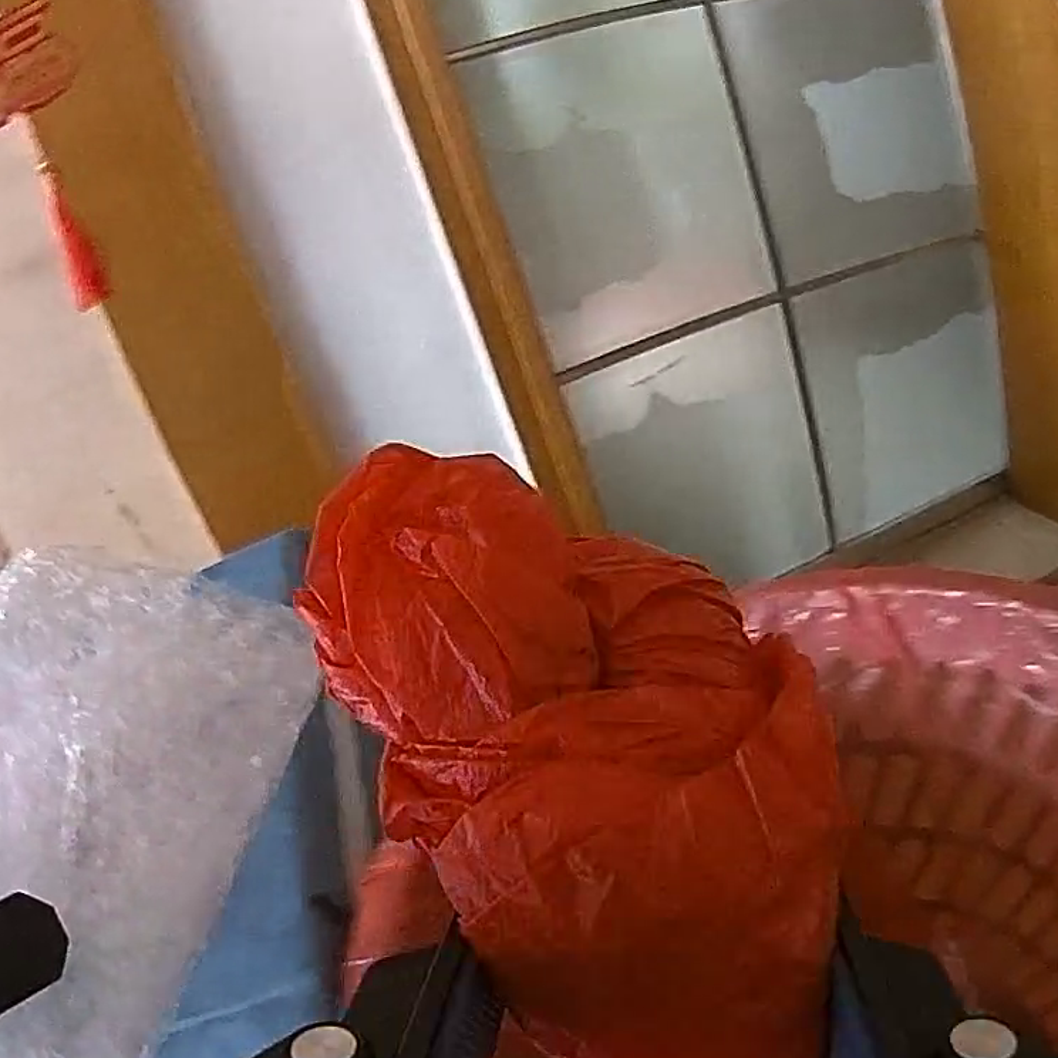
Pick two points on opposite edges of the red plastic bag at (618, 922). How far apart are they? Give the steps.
Actual span: about 4.3 cm
Endpoints: (492, 972), (843, 834)
Span in the image = sqrt((843 - 492)^2 + (972 - 834)^2) = 377 px
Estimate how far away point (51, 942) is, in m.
0.13
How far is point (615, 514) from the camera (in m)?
1.40
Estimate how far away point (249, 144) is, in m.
0.70
